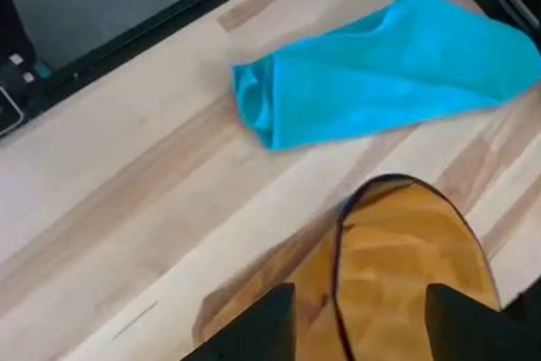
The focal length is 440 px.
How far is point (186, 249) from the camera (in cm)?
31.8
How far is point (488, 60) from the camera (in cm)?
42.1
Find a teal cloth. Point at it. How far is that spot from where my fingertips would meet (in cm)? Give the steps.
Where the fingertips would meet: pixel (373, 306), depth ~ 10.9 cm
Teal cloth: pixel (423, 63), depth ~ 39.6 cm
Ahead = object depth - fingertip depth = 39.6 - 10.9 = 28.7 cm
Right of the fingertips ~ 7.4 cm
Down from the fingertips ~ -17.0 cm
Distance = sqrt(ahead**2 + right**2 + down**2) = sqrt(28.7**2 + 7.4**2 + (-17.0)**2) = 34.2 cm
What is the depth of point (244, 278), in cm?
32.7
